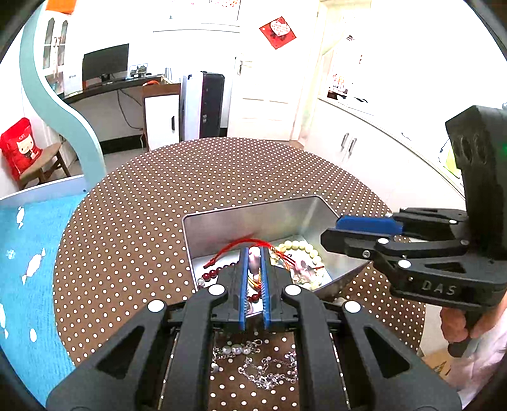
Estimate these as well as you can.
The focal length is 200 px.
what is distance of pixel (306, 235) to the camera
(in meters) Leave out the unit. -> 0.23
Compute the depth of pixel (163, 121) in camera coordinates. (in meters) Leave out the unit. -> 1.30
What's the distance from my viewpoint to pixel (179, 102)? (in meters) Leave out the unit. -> 1.25
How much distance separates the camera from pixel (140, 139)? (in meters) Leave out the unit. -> 1.81
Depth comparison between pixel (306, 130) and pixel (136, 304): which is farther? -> pixel (306, 130)
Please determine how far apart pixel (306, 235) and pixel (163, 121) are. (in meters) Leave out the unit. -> 1.48
